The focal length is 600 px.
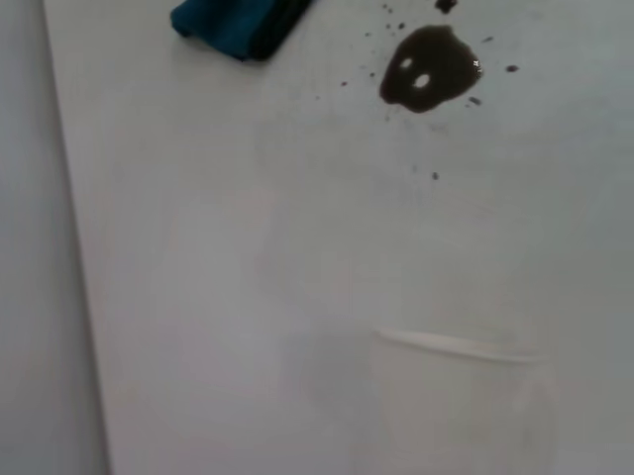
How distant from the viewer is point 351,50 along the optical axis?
365mm

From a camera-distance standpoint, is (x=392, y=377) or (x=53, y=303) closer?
(x=392, y=377)

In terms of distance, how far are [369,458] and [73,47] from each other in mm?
411

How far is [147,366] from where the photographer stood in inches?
15.77

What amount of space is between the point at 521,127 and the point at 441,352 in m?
0.120

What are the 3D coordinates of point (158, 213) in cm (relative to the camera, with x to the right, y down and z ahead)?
(-10.6, -1.9, 42.3)

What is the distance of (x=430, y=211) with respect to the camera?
1.053 feet

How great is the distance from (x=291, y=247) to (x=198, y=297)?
0.075 metres

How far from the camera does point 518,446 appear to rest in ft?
0.905

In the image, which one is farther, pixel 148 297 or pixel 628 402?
pixel 148 297

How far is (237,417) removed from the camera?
35.9 centimetres

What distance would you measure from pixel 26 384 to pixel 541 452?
0.304 metres

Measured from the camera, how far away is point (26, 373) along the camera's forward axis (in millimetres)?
388

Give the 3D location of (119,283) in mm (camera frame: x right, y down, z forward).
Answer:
(-135, 31, 428)

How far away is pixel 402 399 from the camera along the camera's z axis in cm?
31.2

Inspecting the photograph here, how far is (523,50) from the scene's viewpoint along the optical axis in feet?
1.016

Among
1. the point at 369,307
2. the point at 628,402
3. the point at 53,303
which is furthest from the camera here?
the point at 53,303
